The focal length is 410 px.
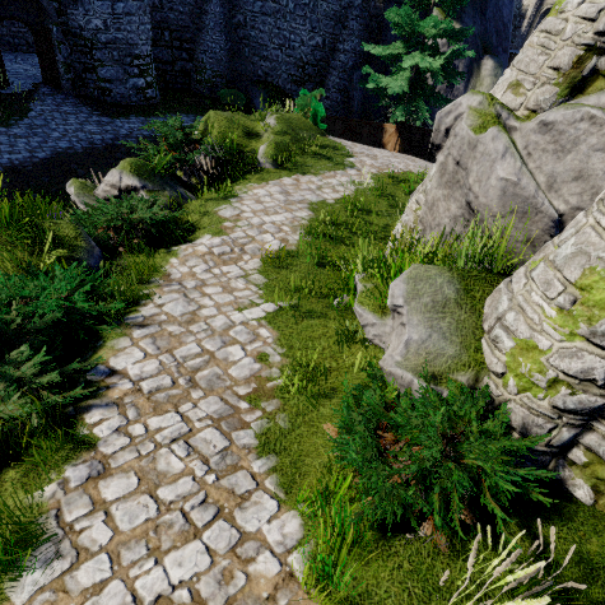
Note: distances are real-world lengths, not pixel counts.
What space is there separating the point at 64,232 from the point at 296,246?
432 centimetres

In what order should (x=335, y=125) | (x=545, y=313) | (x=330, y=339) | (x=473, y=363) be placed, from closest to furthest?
(x=545, y=313) → (x=473, y=363) → (x=330, y=339) → (x=335, y=125)

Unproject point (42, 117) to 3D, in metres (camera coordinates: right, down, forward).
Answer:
(-11.34, -7.97, 19.22)

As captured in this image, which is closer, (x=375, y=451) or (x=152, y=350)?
(x=375, y=451)

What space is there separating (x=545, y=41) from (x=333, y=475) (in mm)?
7109

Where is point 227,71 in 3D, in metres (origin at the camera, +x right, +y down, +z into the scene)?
(-4.59, -14.15, 27.02)

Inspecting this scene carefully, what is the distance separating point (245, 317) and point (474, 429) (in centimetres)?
387

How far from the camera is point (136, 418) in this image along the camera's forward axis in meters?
4.49

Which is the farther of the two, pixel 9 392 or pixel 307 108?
pixel 307 108

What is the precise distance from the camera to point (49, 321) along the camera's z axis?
5334 mm

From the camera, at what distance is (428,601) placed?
310 cm

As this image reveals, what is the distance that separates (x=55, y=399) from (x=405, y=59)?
19389 mm

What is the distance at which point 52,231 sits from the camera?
24.3ft

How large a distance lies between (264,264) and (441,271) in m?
3.86

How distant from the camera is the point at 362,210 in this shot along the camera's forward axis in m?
11.4

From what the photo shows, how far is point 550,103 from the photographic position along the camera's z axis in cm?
652

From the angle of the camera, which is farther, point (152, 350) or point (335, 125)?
point (335, 125)

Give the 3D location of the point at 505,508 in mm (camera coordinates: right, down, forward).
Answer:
(2083, 2123, 3921)

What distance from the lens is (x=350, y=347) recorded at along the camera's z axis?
604cm

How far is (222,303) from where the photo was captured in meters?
6.79

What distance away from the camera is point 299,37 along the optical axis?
25.5 m

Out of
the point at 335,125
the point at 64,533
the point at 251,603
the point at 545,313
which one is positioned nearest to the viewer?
the point at 251,603

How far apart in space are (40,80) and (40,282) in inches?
904
